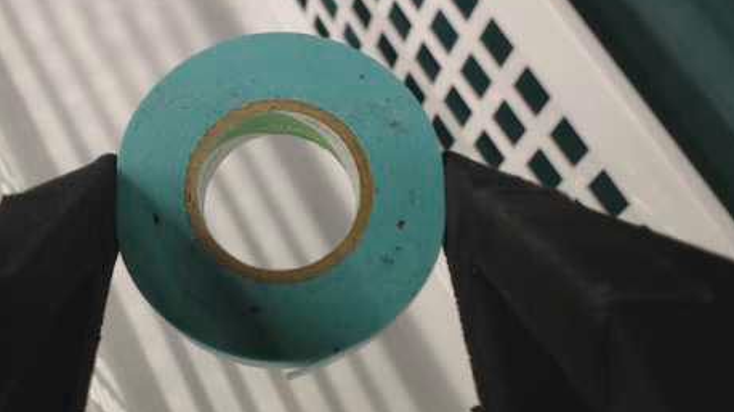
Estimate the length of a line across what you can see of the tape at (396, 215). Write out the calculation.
True span ~ 4.6 cm
Edge pixels: (116, 200), (444, 200)
Span in pixels = 444 - 116 = 328 px
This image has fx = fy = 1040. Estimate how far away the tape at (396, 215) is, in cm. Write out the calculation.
Depth = focal length * true span / span in pixels = 1040 * 4.6 / 328 = 14.6 cm
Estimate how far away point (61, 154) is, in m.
0.348
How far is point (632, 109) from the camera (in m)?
0.227
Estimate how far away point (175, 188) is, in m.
0.144
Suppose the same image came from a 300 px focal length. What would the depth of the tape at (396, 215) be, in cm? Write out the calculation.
Depth = focal length * true span / span in pixels = 300 * 4.6 / 328 = 4.2 cm
